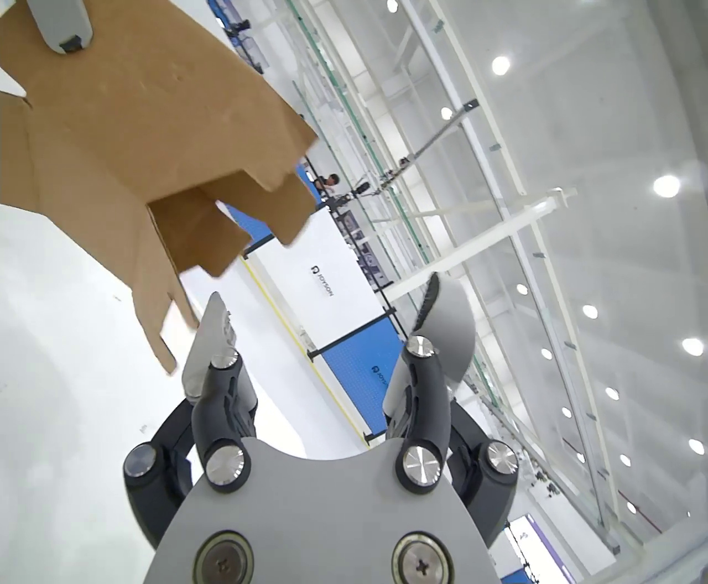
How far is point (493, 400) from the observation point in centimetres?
529.5

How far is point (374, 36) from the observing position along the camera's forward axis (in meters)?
4.20

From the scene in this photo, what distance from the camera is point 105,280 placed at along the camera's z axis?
340mm

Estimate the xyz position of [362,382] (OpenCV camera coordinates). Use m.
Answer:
(0.290, 1.133, 3.055)

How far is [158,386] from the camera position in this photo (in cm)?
32.7

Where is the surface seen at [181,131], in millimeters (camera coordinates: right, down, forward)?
(-75, -75, 131)

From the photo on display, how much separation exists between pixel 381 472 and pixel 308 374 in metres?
2.87

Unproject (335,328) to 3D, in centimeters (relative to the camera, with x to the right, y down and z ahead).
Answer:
(-1.6, 48.5, 292.1)

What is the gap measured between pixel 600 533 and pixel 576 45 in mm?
7696

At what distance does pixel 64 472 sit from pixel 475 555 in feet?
0.98

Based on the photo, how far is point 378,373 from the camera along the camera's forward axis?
9.894 feet

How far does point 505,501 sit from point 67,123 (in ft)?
0.74

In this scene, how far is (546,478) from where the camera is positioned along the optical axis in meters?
5.24

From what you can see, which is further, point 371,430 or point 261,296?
point 371,430

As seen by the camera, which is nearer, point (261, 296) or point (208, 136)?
point (208, 136)

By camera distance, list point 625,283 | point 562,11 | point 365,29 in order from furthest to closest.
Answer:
point 365,29 > point 625,283 > point 562,11

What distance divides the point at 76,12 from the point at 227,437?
0.19 m

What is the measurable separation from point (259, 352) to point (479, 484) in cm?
217.2

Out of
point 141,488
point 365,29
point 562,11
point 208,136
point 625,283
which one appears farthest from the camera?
point 365,29

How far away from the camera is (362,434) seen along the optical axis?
3.19 meters

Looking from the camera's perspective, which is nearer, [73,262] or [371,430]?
[73,262]

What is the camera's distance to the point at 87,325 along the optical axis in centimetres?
28.8

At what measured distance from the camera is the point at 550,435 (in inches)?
211.99
